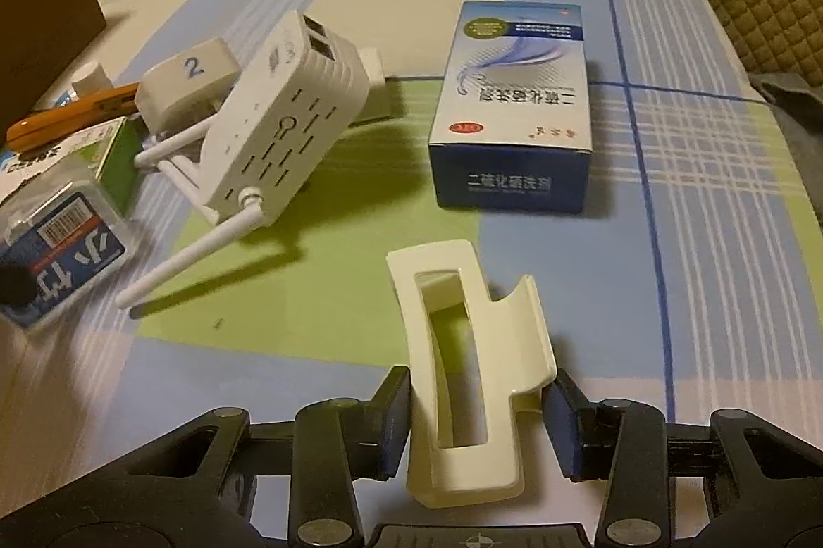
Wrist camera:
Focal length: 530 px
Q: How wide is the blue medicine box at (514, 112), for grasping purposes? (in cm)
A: 6.4 cm.
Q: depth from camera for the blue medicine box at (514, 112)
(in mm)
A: 211 mm.
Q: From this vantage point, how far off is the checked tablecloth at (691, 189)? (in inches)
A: 9.4 in.
